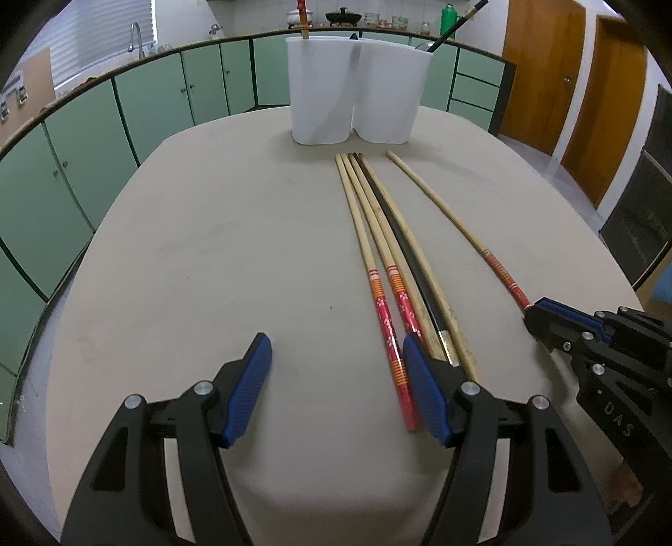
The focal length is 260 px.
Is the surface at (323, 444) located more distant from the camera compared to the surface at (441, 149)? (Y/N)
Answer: N
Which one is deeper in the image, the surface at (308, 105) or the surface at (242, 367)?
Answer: My answer is the surface at (308, 105).
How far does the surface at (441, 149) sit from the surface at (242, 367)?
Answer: Straight line: 30.7cm.
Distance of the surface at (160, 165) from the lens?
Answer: Estimated at 25.1cm.
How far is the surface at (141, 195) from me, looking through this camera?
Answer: Maybe 21.0cm.
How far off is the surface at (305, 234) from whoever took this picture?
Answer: About 16.8cm.
